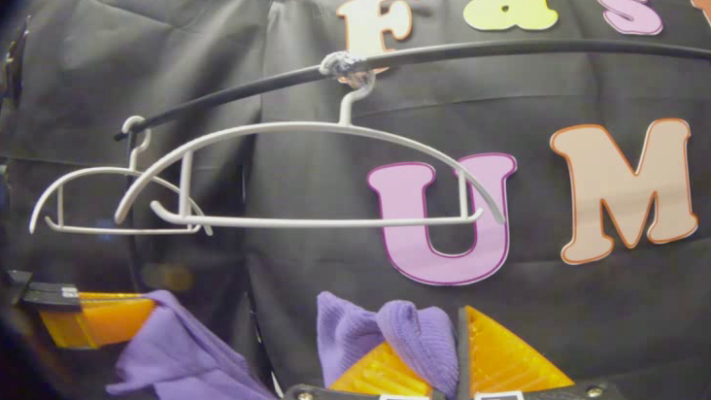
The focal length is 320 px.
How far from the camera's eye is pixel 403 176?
0.625m

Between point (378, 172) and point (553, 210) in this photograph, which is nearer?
point (553, 210)

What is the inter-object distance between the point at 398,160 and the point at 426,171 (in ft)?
0.222

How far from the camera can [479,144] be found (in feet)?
1.828

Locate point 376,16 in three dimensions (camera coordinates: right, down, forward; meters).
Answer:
(0.019, -0.543, 0.687)

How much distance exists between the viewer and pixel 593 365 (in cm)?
42.5

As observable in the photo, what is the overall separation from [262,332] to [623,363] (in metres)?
0.842

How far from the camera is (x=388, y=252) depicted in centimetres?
63.9

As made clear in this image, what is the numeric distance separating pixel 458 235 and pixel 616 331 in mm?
427

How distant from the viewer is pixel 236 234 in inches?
26.64

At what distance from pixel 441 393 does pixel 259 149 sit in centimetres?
70.7

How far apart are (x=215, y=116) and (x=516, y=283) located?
0.758 m

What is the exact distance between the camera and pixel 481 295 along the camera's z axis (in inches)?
21.69

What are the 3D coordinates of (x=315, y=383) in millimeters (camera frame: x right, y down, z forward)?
(-155, 566, 724)

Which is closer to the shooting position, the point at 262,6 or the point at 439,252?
the point at 439,252

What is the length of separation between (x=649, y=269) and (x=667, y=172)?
238 millimetres

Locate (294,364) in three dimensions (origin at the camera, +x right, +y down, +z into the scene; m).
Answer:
(-0.195, 0.488, 0.716)

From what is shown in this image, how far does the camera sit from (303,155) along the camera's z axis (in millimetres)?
716

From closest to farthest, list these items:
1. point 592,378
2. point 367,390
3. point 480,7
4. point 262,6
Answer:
point 367,390 → point 592,378 → point 480,7 → point 262,6

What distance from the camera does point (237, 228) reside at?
678 millimetres

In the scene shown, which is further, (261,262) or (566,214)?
(261,262)

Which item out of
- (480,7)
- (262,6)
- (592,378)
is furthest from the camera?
(262,6)

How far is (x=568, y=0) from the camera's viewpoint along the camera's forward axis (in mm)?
495
